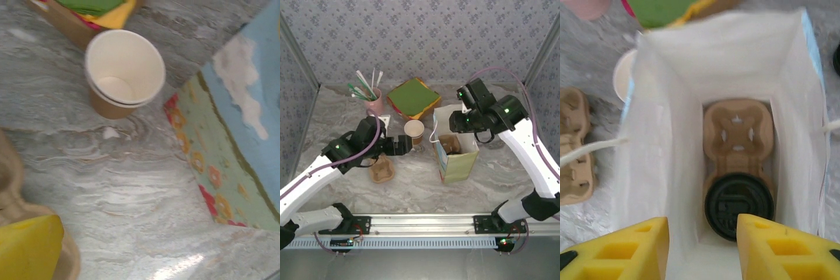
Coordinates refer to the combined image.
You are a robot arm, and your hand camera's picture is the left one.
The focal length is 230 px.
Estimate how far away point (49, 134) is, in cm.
29.8
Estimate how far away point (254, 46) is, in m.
0.20
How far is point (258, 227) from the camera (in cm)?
27.6
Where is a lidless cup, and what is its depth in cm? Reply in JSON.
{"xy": [122, 73], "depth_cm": 32.7}
